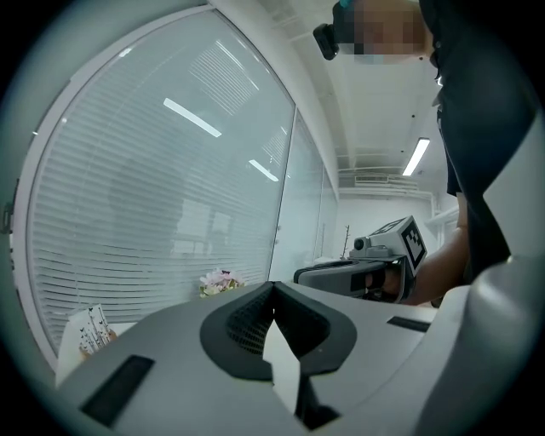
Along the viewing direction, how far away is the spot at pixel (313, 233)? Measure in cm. Around 160.2 cm.
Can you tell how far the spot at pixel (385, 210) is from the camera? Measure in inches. I'd say 114.3 in.
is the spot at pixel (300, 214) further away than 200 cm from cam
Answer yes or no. no
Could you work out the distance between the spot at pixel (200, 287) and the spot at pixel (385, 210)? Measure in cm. Looks like 423.8 cm.
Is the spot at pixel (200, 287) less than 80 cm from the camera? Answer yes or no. yes
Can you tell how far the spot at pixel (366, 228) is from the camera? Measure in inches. About 120.0 in from the camera.
